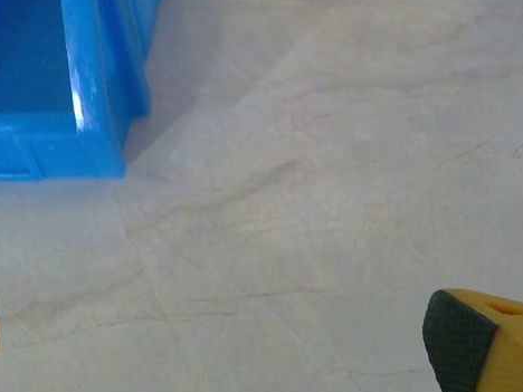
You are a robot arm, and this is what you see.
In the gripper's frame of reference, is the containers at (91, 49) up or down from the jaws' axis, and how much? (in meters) The TCP, moving up or down in gripper coordinates to center on the containers at (91, 49), needs to go 0.033 m up.
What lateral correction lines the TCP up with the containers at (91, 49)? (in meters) Measured left/right from the fingertips, the containers at (91, 49) sits 0.046 m left.
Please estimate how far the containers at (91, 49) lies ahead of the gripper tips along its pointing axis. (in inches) The containers at (91, 49) lies ahead of the gripper tips, along the gripper axis, by 4.0 in.
